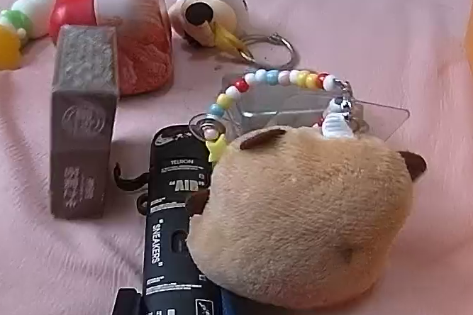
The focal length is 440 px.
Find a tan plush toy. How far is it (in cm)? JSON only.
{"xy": [302, 215], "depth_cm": 8.7}
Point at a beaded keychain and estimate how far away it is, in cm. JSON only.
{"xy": [279, 81], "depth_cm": 12.7}
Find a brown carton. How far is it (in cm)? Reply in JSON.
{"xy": [82, 125], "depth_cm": 12.3}
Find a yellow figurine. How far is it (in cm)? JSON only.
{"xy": [5, 27], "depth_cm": 20.9}
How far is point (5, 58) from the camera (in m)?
0.21
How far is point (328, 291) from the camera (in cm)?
9.7
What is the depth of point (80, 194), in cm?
14.2
